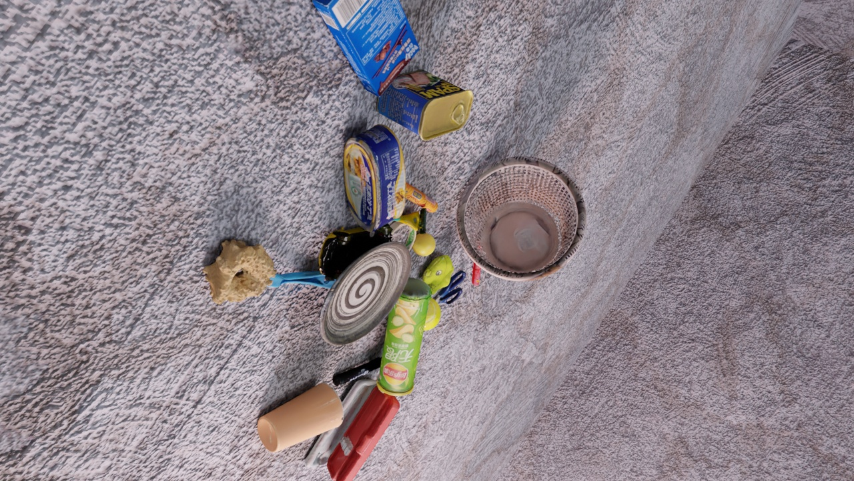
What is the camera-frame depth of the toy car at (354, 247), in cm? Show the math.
Opposite edges: (320, 272), (389, 224)
Real span parallel to the image plane ≈ 12.1 cm
Apparent span = √((389 − 320)² + (272 − 224)²) = 84 px
Focal length ≈ 610 px
Distance from the camera = focal length × real span ÷ apparent span = 610 × 12.1 ÷ 84 = 87.9 cm
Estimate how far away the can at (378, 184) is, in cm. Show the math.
Opposite edges: (373, 126), (378, 229)
Real span parallel to the image plane ≈ 13.6 cm
Apparent span = √((378 − 373)² + (229 − 126)²) = 103 px
Distance from the camera = focal length × real span ÷ apparent span = 610 × 13.6 ÷ 103 = 80.5 cm
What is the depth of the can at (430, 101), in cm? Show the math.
Opposite edges: (385, 90), (465, 124)
Real span parallel to the image plane ≈ 11.4 cm
Apparent span = √((465 − 385)² + (124 − 90)²) = 87 px
Distance from the camera = focal length × real span ÷ apparent span = 610 × 11.4 ÷ 87 = 79.9 cm
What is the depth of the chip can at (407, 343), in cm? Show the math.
Opposite edges: (416, 278), (392, 396)
Real span parallel to the image plane ≈ 21.6 cm
Apparent span = √((416 − 392)² + (396 − 278)²) = 120 px
Distance from the camera = focal length × real span ÷ apparent span = 610 × 21.6 ÷ 120 = 109.8 cm
